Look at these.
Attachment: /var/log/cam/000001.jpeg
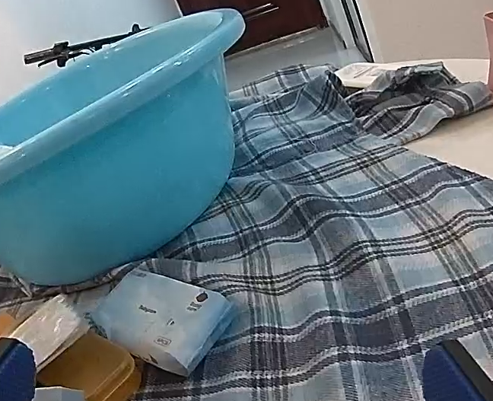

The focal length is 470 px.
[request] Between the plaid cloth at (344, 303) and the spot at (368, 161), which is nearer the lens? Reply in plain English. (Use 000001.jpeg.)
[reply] The plaid cloth at (344, 303) is closest.
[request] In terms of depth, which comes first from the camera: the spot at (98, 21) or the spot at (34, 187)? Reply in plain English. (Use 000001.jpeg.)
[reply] That would be the spot at (34, 187).
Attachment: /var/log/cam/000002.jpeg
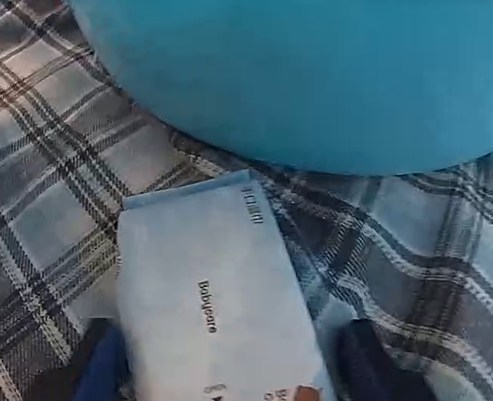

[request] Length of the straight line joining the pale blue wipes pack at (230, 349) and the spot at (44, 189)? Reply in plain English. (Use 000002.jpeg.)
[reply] roughly 9.7 cm
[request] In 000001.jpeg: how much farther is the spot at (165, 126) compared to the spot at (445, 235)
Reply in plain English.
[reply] Depth difference is 4.0 cm.
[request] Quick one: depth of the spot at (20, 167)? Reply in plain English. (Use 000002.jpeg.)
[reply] 16.5 cm or so.
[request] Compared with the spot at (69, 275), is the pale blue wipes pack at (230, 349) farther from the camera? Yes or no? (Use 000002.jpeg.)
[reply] No.
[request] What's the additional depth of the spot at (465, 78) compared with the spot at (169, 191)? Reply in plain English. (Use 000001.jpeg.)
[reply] Looks like 8.7 cm.
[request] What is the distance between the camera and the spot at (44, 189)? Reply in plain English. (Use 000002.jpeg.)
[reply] It's 15.8 cm away.
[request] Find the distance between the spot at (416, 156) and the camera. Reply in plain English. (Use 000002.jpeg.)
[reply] It's about 13.7 cm away.
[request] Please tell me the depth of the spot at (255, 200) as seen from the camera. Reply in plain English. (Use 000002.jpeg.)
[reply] I'd say 12.9 cm.
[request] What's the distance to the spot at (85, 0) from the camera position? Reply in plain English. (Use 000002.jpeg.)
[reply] I'd estimate 11.4 cm.
